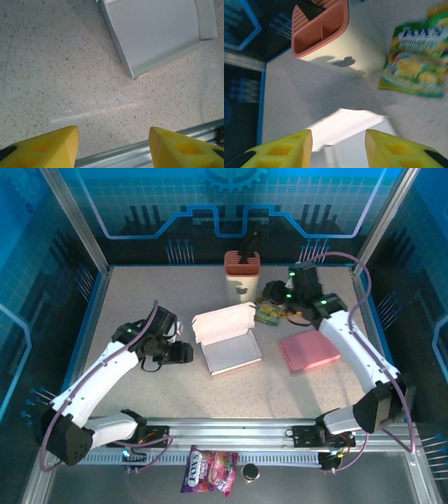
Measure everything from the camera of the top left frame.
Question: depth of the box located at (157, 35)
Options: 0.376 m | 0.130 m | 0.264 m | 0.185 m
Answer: 0.264 m

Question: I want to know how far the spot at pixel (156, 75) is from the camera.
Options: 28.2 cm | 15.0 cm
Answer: 28.2 cm

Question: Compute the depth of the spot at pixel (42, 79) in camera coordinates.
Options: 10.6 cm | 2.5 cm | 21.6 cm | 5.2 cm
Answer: 21.6 cm

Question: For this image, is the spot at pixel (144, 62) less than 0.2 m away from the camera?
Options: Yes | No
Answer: No

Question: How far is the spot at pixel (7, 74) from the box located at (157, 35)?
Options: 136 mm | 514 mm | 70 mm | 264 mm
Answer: 264 mm

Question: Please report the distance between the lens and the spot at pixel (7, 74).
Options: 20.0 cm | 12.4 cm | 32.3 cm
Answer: 20.0 cm

